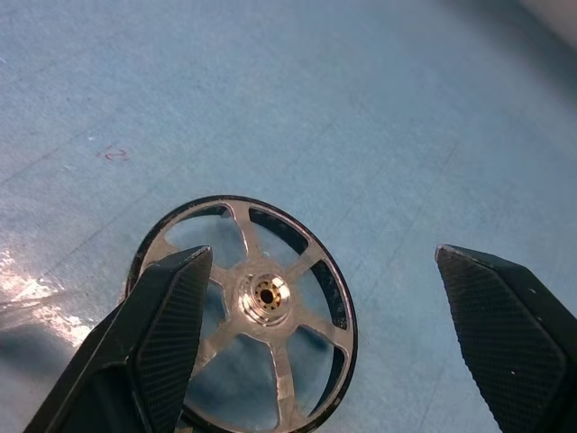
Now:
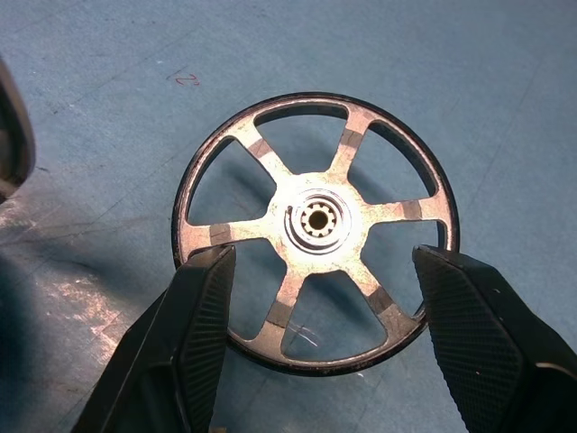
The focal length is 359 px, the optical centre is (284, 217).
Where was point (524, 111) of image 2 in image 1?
[447, 171]
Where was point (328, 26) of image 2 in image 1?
[262, 95]
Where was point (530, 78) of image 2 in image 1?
[456, 139]
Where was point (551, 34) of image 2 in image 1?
[479, 96]
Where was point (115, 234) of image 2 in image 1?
[31, 313]
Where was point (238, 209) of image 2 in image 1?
hidden
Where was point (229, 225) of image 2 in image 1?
moved
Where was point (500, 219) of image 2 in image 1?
[413, 280]
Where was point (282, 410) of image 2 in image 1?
out of view
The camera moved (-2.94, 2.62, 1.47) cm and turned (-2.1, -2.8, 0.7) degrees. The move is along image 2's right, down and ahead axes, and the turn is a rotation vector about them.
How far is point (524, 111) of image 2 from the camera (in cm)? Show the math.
Same point in image 1: (447, 171)
Lens distortion: small
Corrected for the turn = (447, 171) rotated by (2.1, 2.8, -0.7) degrees = (469, 154)
Parallax in x = 469 − 524 = -55 px
Pixels from centre = 469 − 284 = 185 px
Depth = (focal length × move right − pixels from centre × move ahead) / parallax = (359 × (-2.94) − 185 × 1.47) / (-55) = (-1055.46 − 271.95) / (-55) = -1327.41 / (-55) = 24.1 cm
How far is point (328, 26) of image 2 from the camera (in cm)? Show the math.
Same point in image 1: (262, 95)
Lens distortion: small
Corrected for the turn = (262, 95) rotated by (2.1, 2.8, -0.7) degrees = (278, 81)
Parallax in y = 81 − 26 = 55 px
Pixels from centre = 81 − 217 = -136 px
Depth = (focal length × move down − pixels from centre × move ahead) / parallax = (359 × 2.62 − (-136) × 1.47) / 55 = (940.58 − (-199.92)) / 55 = 1140.5 / 55 = 20.7 cm
